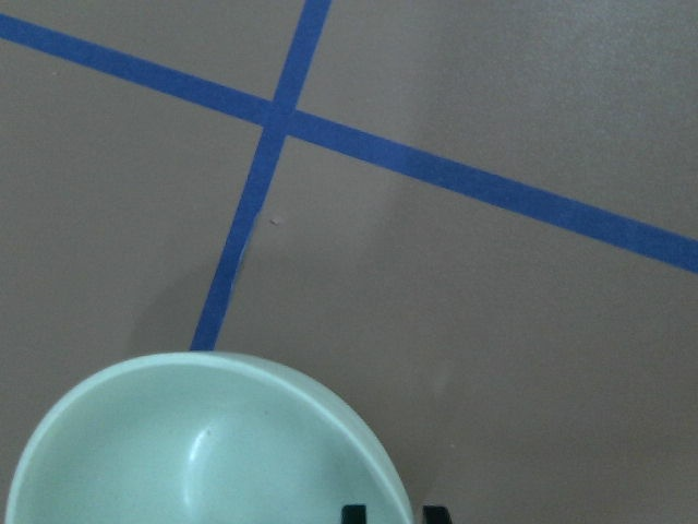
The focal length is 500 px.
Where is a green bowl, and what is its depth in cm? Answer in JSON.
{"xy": [170, 437], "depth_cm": 18.8}
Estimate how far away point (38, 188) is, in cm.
21.9
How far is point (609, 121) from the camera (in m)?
0.167
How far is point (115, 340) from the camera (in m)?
0.214
